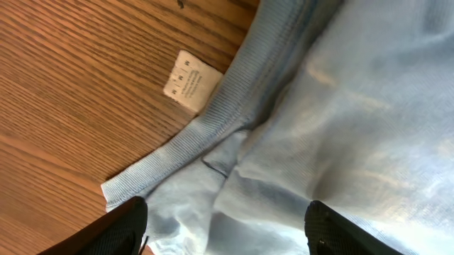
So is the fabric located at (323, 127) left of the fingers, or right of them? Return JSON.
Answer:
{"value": "right"}
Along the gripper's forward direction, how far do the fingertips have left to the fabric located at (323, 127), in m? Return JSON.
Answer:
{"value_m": 0.027}
